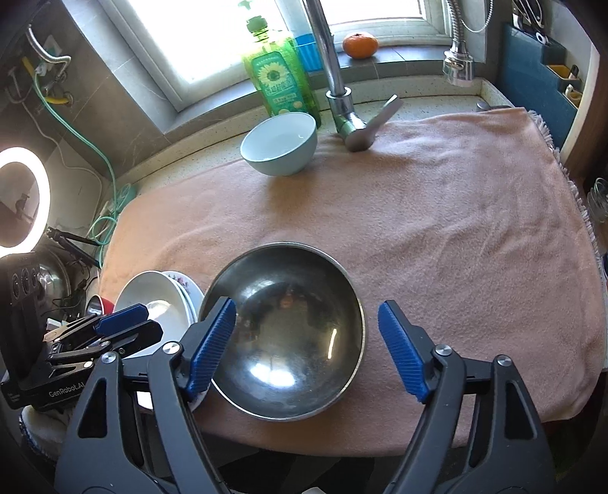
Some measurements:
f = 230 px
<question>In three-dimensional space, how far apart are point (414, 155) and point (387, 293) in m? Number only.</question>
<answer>0.185</answer>
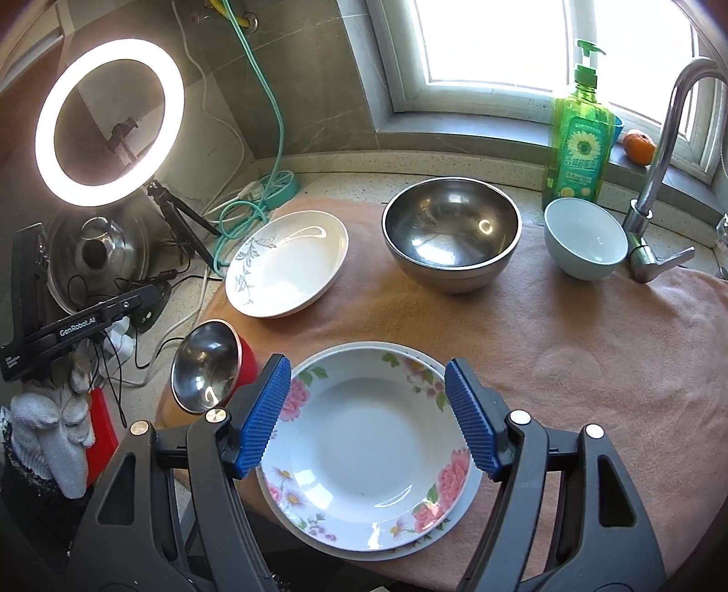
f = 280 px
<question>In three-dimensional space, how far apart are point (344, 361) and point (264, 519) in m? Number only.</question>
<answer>0.196</answer>
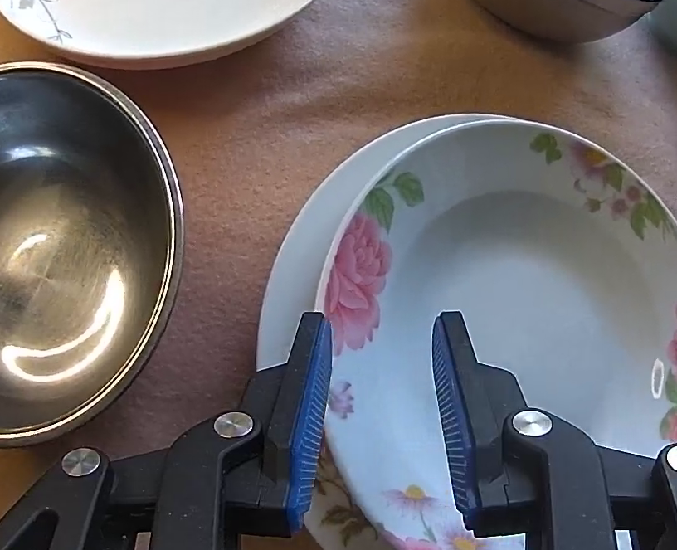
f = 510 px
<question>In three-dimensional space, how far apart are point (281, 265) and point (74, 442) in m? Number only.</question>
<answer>0.098</answer>
